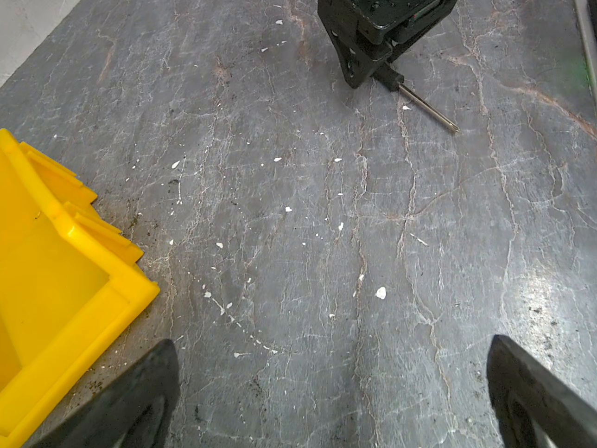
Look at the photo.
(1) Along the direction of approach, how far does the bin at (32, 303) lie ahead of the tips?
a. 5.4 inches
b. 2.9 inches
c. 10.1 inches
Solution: a.
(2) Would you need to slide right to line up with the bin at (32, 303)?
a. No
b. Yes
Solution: a.
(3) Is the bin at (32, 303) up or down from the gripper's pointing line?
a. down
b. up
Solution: a.
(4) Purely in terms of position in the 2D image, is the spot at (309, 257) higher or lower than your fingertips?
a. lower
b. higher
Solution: b.
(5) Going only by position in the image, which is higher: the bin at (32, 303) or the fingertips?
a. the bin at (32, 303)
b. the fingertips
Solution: a.
